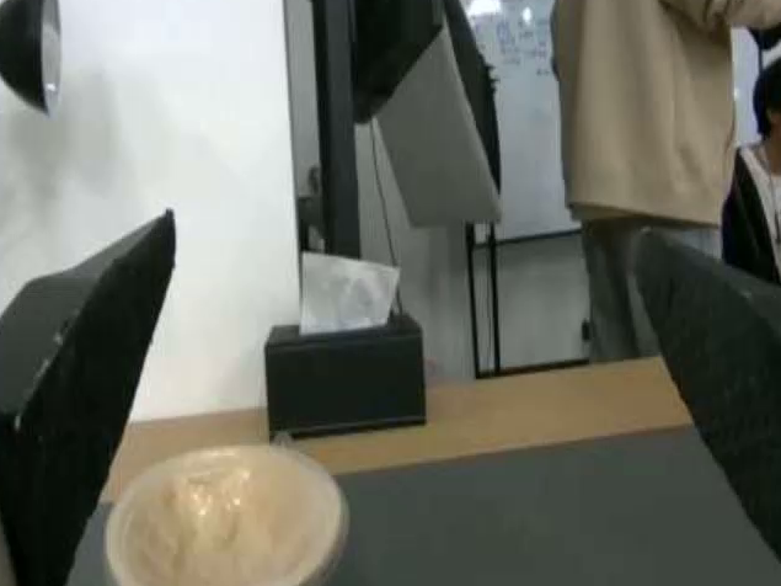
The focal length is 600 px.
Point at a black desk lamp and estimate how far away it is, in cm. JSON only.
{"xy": [11, 37], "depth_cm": 68.4}
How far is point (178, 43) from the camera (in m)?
0.88
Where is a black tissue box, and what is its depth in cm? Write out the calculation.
Location: (340, 382)
Opposite edges: (266, 384), (423, 369)
Span in pixels = sqrt((423 - 266)**2 + (384 - 369)**2) = 158 px
Physical span ~ 19.4 cm
Depth = focal length * physical span / span in pixels = 600 * 19.4 / 158 = 73.7 cm
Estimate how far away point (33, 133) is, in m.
0.87
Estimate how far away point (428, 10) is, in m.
0.88
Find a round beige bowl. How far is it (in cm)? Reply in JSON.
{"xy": [224, 539], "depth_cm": 45.8}
